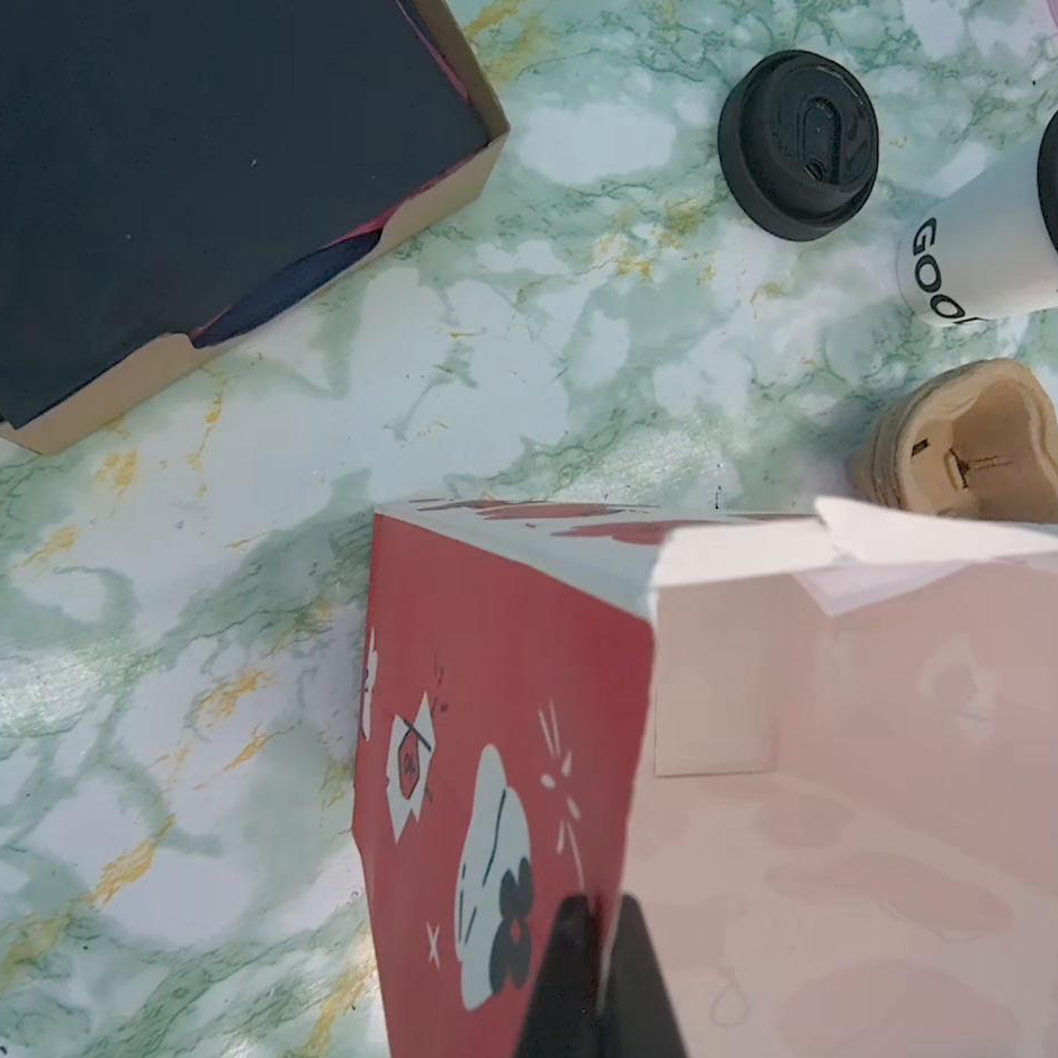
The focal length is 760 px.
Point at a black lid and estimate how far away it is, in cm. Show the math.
Location: (797, 119)
Opposite edges: (728, 187), (869, 102)
Apparent size = √((869 - 728)² + (187 - 102)²) = 165 px
True size ≈ 8.6 cm
Depth = focal length · true size / apparent size = 760 · 8.6 / 165 = 39.6 cm
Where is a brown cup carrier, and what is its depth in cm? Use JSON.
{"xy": [962, 453], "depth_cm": 41.0}
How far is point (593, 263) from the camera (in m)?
0.37
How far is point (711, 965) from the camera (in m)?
0.22
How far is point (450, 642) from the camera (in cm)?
16.1
